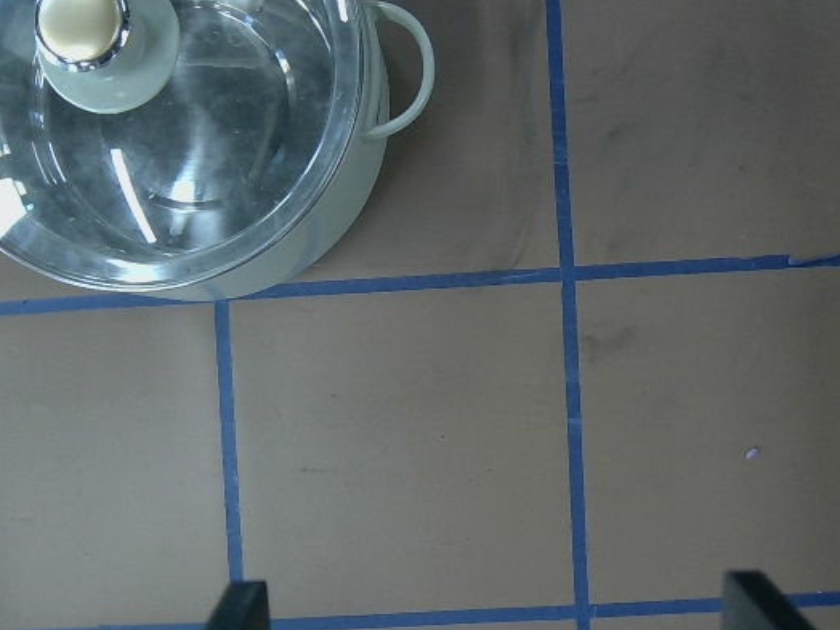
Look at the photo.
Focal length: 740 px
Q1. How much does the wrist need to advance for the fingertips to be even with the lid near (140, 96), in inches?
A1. 8.1 inches

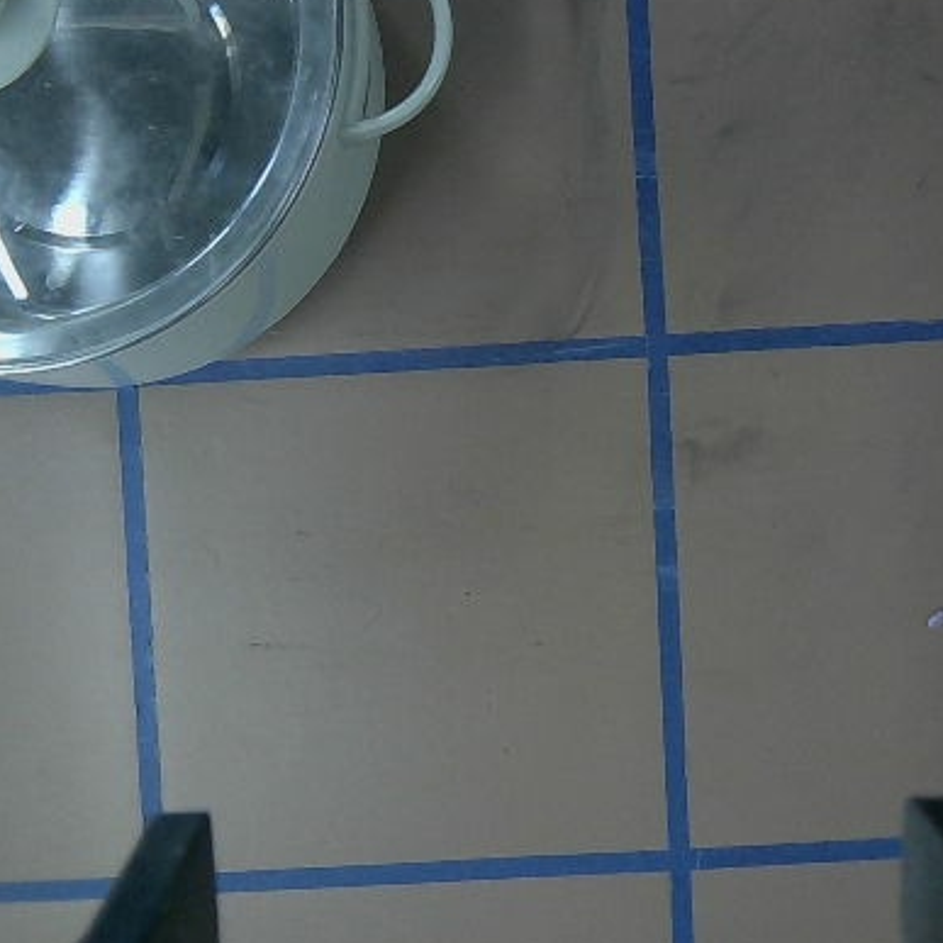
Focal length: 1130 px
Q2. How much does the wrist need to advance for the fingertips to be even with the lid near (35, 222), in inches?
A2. 11.9 inches

